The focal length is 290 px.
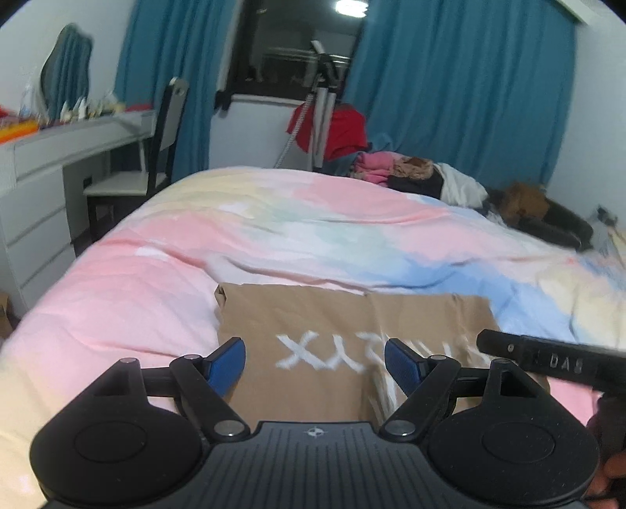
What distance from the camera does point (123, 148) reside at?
142.1 centimetres

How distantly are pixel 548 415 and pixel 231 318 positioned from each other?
0.211 meters

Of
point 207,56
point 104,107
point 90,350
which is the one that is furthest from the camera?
point 207,56

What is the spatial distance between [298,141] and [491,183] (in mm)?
1326

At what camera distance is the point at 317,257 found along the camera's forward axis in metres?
0.399

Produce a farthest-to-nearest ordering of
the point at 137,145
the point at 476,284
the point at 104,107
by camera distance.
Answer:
the point at 137,145, the point at 104,107, the point at 476,284

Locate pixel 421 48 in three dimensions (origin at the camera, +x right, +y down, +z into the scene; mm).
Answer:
(610, -1300, 1247)

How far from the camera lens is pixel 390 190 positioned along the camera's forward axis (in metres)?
0.695

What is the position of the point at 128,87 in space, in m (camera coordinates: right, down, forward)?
(-1.187, -1.169, 1.280)

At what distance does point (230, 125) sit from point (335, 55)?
2.628ft

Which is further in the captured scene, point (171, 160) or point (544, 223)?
point (171, 160)

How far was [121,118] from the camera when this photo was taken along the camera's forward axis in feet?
3.371

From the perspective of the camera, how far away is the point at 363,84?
1.387 meters

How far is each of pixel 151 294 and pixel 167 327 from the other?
0.183 feet

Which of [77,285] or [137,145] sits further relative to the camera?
[137,145]

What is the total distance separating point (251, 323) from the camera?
21.9cm

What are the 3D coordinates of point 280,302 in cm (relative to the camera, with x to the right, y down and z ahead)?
(-3.1, 2.5, 24.5)

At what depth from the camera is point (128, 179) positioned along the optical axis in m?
1.248

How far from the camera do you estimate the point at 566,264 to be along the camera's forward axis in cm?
65.1

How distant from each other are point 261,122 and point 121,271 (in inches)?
61.25

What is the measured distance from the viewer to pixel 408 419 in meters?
0.064

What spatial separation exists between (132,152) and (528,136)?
2.628 m

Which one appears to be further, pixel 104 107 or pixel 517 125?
pixel 517 125
